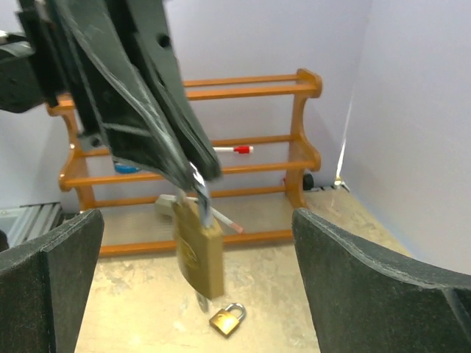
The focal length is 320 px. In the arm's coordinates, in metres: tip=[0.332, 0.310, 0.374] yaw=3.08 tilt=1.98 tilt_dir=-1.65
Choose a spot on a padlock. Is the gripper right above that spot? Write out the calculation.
Padlock: pixel (225, 321)
Going straight down, the gripper lands at: (198, 251)
Gap right in the image ≈ 0.027 m
Gap up in the image ≈ 0.210 m (measured in the arm's xy plane; from this camera angle, the point appears below the landing spot)
Image right, in the arm's axes = (cos(yaw), sin(yaw)) = (cos(3.08), sin(3.08)) = (-0.998, 0.062)
Image up, in the arm's axes = (-sin(yaw), cos(yaw)) = (-0.062, -0.998)
Move = gap right × image right + gap up × image up = 0.027 × (-0.998, 0.062) + 0.210 × (-0.062, -0.998) = (-0.040, -0.208) m
Goal = tip + move = (0.332, 0.310) + (-0.040, -0.208) = (0.292, 0.102) m
Distance to move = √((-0.040)² + (-0.208)²) = 0.212 m
Lined up (within 0.02 m)? 0.212 ≥ 0.02, so no
